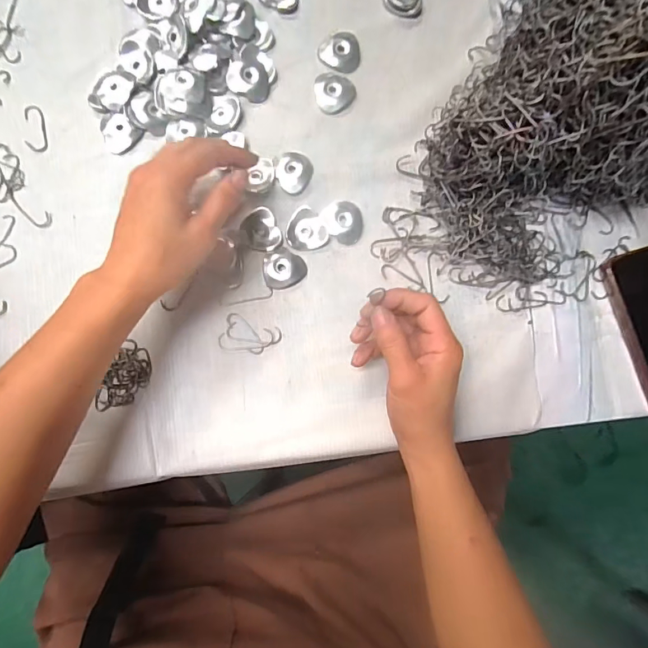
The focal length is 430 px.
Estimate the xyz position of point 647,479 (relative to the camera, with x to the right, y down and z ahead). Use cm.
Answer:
(88.5, 43.1, 117.2)

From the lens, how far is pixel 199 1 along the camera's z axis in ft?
1.284

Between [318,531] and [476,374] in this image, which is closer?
[476,374]

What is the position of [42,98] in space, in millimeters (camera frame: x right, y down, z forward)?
(-245, -194, 384)

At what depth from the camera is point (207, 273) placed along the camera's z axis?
0.363 m

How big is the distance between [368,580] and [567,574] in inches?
38.90

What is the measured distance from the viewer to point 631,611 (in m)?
1.090

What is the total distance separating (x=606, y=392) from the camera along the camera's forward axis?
37.1 cm

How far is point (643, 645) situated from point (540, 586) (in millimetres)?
330

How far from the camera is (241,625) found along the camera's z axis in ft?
1.157

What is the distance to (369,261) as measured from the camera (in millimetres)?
379

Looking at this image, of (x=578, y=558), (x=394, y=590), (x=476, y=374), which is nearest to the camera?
(x=476, y=374)

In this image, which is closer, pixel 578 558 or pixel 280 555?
pixel 280 555

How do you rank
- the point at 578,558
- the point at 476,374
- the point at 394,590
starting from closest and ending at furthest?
the point at 476,374, the point at 394,590, the point at 578,558

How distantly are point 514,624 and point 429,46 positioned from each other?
18.54 inches

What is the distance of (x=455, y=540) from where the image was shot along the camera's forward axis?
29.0 centimetres

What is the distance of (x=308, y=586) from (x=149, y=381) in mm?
248

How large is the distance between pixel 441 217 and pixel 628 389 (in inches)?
8.56

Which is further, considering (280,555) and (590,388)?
(280,555)

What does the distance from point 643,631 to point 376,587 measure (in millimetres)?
1172

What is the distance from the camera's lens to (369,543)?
427 millimetres

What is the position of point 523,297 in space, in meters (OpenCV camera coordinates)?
(0.172, -0.021, 0.380)

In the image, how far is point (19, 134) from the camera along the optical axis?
14.85 inches
